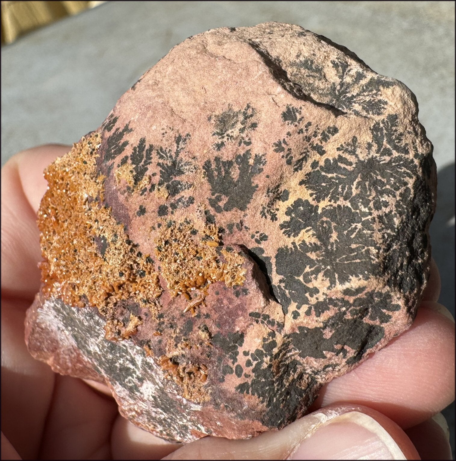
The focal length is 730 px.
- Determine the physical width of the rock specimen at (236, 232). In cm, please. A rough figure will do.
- approx. 7 cm
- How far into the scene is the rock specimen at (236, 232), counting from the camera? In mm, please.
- approx. 118 mm
